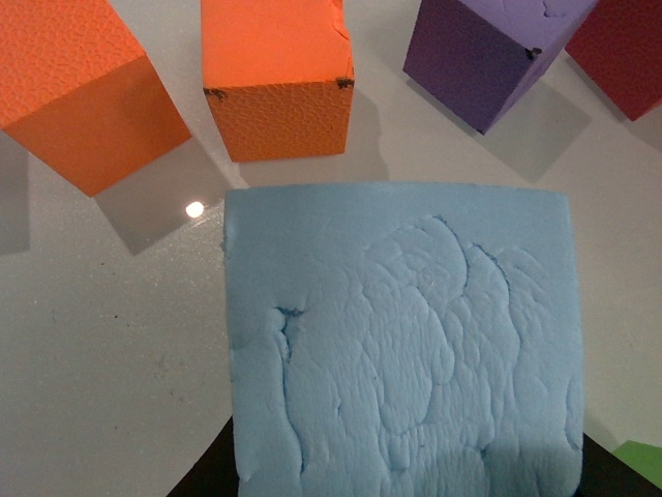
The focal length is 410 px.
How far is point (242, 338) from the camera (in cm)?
6.3
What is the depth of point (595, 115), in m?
0.232
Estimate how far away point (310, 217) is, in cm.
6.5
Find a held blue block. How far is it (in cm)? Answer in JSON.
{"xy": [398, 343], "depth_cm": 6.2}
